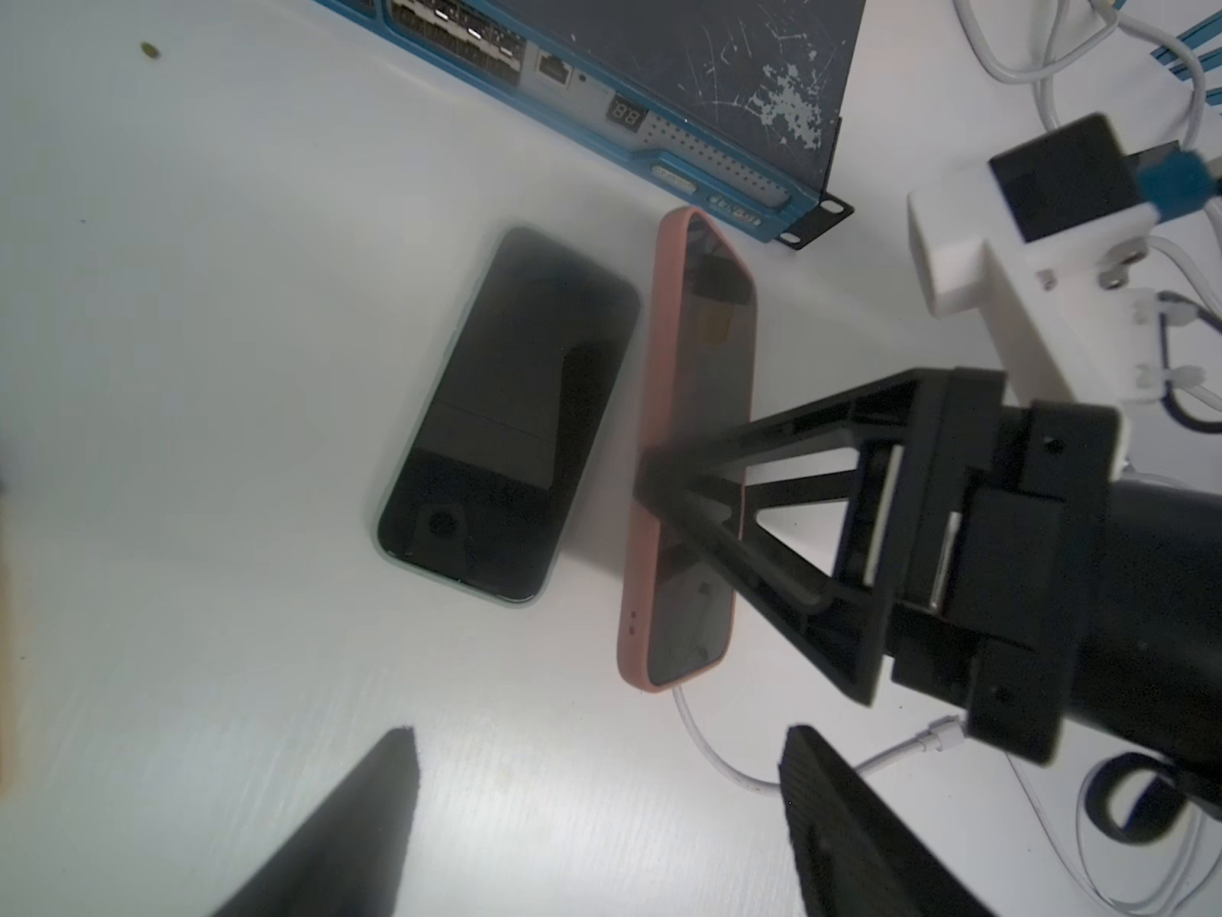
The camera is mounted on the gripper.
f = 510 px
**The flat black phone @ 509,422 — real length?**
Around 14.8 cm

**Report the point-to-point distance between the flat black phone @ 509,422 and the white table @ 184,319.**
Around 12.6 cm

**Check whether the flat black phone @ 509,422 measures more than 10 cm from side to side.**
No

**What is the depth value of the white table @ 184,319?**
Around 19.3 cm

